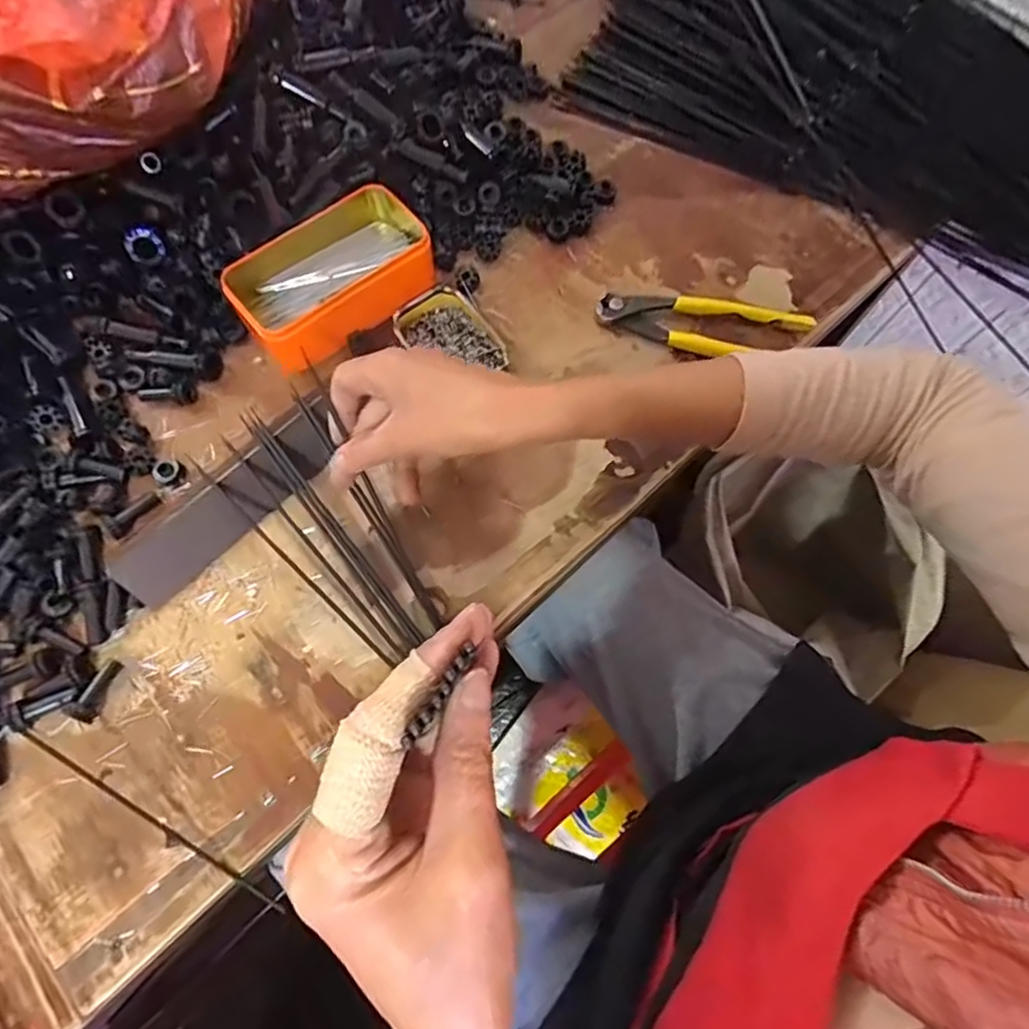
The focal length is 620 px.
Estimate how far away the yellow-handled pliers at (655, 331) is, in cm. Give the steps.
Edge pixels: (596, 306), (812, 329)
Real size parallel to the image plane ~ 16.5 cm
Size in pixels = sqrt((812 - 596)**2 + (329 - 306)**2) = 217 px
Depth = focal length * real size / size in pixels = 620 * 16.5 / 217 = 47.1 cm
